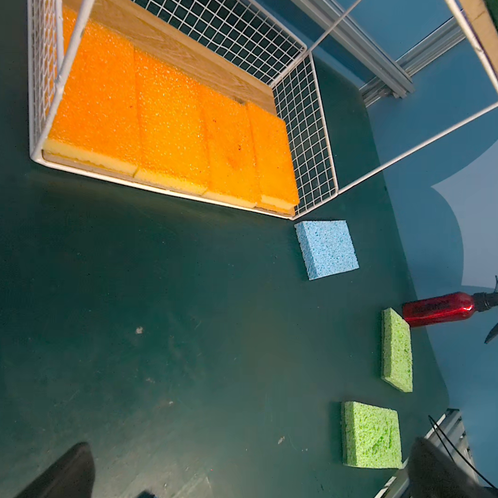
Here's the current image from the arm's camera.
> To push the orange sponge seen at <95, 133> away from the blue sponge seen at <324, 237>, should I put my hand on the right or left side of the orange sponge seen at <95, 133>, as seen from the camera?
right
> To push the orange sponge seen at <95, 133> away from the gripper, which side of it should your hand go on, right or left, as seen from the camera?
right
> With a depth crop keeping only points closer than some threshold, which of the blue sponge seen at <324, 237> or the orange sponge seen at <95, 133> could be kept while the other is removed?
the orange sponge
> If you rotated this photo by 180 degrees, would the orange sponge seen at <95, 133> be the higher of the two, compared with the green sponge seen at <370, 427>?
no
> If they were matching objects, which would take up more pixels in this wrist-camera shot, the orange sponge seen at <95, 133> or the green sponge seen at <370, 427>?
the orange sponge
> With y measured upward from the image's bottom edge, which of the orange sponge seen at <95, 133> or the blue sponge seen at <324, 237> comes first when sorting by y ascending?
the blue sponge
